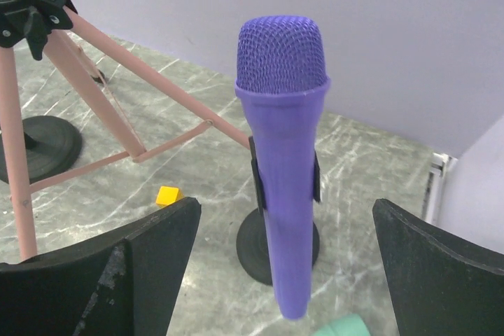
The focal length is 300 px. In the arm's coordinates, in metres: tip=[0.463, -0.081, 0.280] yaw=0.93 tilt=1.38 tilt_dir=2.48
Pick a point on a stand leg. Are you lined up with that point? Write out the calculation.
Stand leg: at (23, 231)
Where the gripper would land if it went straight down: (281, 239)
Error right in the image ≈ -0.250 m
Error up in the image ≈ 0.031 m
Image right, in the arm's axes = (cos(yaw), sin(yaw)) = (cos(0.93), sin(0.93)) = (0.598, 0.802)
Image up, in the arm's axes = (-sin(yaw), cos(yaw)) = (-0.802, 0.598)
Move = error right · image right + error up · image up = -0.250 · (0.598, 0.802) + 0.031 · (-0.802, 0.598) = (-0.174, -0.182) m
Target = tip + move = (0.463, -0.081) + (-0.174, -0.182) = (0.289, -0.263) m
Distance to move = √((-0.174)² + (-0.182)²) = 0.252 m
Lined up (within 0.02 m)? 0.252 ≥ 0.02, so no
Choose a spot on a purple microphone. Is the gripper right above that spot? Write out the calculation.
Purple microphone: at (283, 80)
Where the gripper would land if it went straight down: (281, 239)
Error right in the image ≈ -0.002 m
Error up in the image ≈ 0.047 m
Image right, in the arm's axes = (cos(yaw), sin(yaw)) = (cos(0.93), sin(0.93)) = (0.598, 0.802)
Image up, in the arm's axes = (-sin(yaw), cos(yaw)) = (-0.802, 0.598)
Move = error right · image right + error up · image up = -0.002 · (0.598, 0.802) + 0.047 · (-0.802, 0.598) = (-0.039, 0.027) m
Target = tip + move = (0.463, -0.081) + (-0.039, 0.027) = (0.424, -0.054) m
Distance to move = √((-0.039)² + 0.027²) = 0.047 m
Lined up (within 0.02 m)? 0.047 ≥ 0.02, so no
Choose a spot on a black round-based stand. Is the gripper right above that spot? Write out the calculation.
Black round-based stand: at (252, 255)
Where the gripper would land if it went straight down: (281, 239)
Error right in the image ≈ -0.034 m
Error up in the image ≈ 0.033 m, after correcting for the viewing angle (in raw pixels, the point is below the landing spot)
Image right, in the arm's axes = (cos(yaw), sin(yaw)) = (cos(0.93), sin(0.93)) = (0.598, 0.802)
Image up, in the arm's axes = (-sin(yaw), cos(yaw)) = (-0.802, 0.598)
Move = error right · image right + error up · image up = -0.034 · (0.598, 0.802) + 0.033 · (-0.802, 0.598) = (-0.047, -0.008) m
Target = tip + move = (0.463, -0.081) + (-0.047, -0.008) = (0.416, -0.089) m
Distance to move = √((-0.047)² + (-0.008)²) = 0.048 m
Lined up (within 0.02 m)? 0.048 ≥ 0.02, so no
